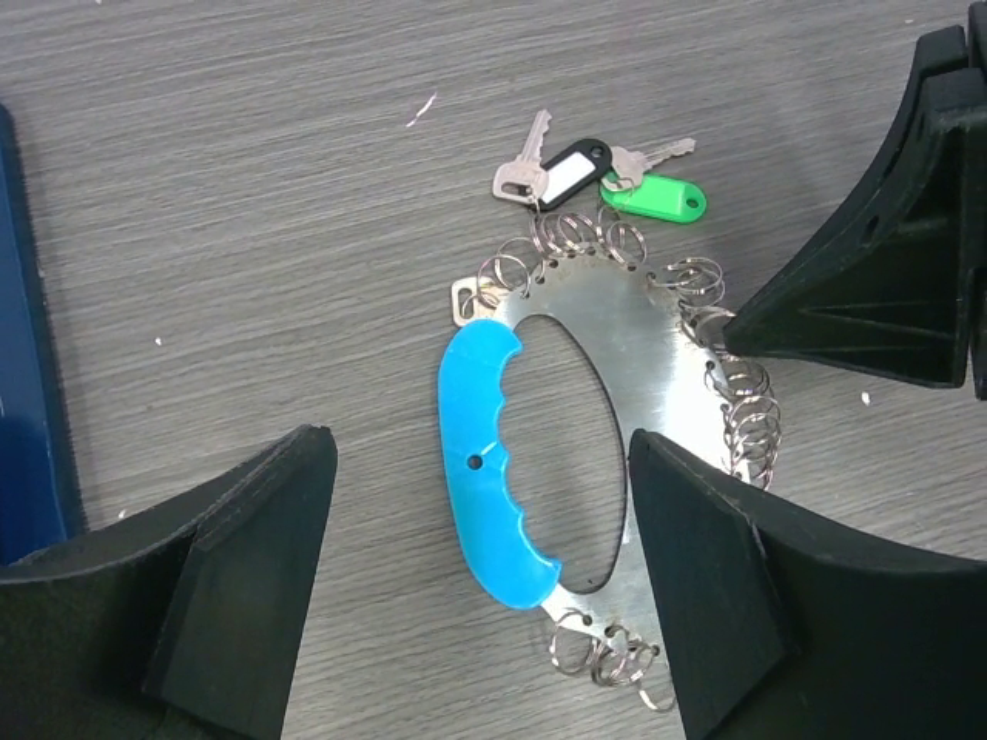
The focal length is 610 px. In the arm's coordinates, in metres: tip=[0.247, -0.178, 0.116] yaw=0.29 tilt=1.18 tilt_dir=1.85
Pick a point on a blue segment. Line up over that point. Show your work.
Blue segment: at (515, 574)
Where the gripper would land: (477, 490)
Error right in the image ≈ 0.015 m
Error up in the image ≈ -0.031 m
Image right, in the arm's axes = (cos(yaw), sin(yaw)) = (cos(0.29), sin(0.29)) = (0.958, 0.286)
Image up, in the arm's axes = (-sin(yaw), cos(yaw)) = (-0.286, 0.958)
Move = error right × image right + error up × image up = 0.015 × (0.958, 0.286) + (-0.031) × (-0.286, 0.958) = (0.023, -0.025) m
Target = tip + move = (0.247, -0.178) + (0.023, -0.025) = (0.270, -0.203) m
Distance to move = √(0.023² + (-0.025)²) = 0.034 m
Lined up before the move (within 0.02 m)? 0.034 ≥ 0.02, so no
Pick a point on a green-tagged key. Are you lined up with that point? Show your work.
Green-tagged key: at (666, 199)
Where the gripper would land: (477, 490)
Error right in the image ≈ 0.085 m
Error up in the image ≈ 0.129 m
Image right, in the arm's axes = (cos(yaw), sin(yaw)) = (cos(0.29), sin(0.29)) = (0.958, 0.286)
Image up, in the arm's axes = (-sin(yaw), cos(yaw)) = (-0.286, 0.958)
Move = error right × image right + error up × image up = 0.085 × (0.958, 0.286) + 0.129 × (-0.286, 0.958) = (0.045, 0.148) m
Target = tip + move = (0.247, -0.178) + (0.045, 0.148) = (0.292, -0.030) m
Distance to move = √(0.045² + 0.148²) = 0.155 m
Lined up (within 0.02 m)? 0.155 ≥ 0.02, so no
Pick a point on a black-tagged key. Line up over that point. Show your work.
Black-tagged key: at (583, 161)
Where the gripper would land: (477, 490)
Error right in the image ≈ 0.049 m
Error up in the image ≈ 0.149 m
Image right, in the arm's axes = (cos(yaw), sin(yaw)) = (cos(0.29), sin(0.29)) = (0.958, 0.286)
Image up, in the arm's axes = (-sin(yaw), cos(yaw)) = (-0.286, 0.958)
Move = error right × image right + error up × image up = 0.049 × (0.958, 0.286) + 0.149 × (-0.286, 0.958) = (0.004, 0.157) m
Target = tip + move = (0.247, -0.178) + (0.004, 0.157) = (0.251, -0.021) m
Distance to move = √(0.004² + 0.157²) = 0.157 m
Lined up before the move (within 0.02 m)? 0.157 ≥ 0.02, so no
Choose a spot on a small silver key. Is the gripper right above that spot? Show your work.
Small silver key: at (518, 181)
Where the gripper would land: (477, 490)
Error right in the image ≈ 0.019 m
Error up in the image ≈ 0.139 m
Image right, in the arm's axes = (cos(yaw), sin(yaw)) = (cos(0.29), sin(0.29)) = (0.958, 0.286)
Image up, in the arm's axes = (-sin(yaw), cos(yaw)) = (-0.286, 0.958)
Move = error right × image right + error up × image up = 0.019 × (0.958, 0.286) + 0.139 × (-0.286, 0.958) = (-0.022, 0.139) m
Target = tip + move = (0.247, -0.178) + (-0.022, 0.139) = (0.225, -0.039) m
Distance to move = √((-0.022)² + 0.139²) = 0.141 m
Lined up (within 0.02 m)? 0.141 ≥ 0.02, so no
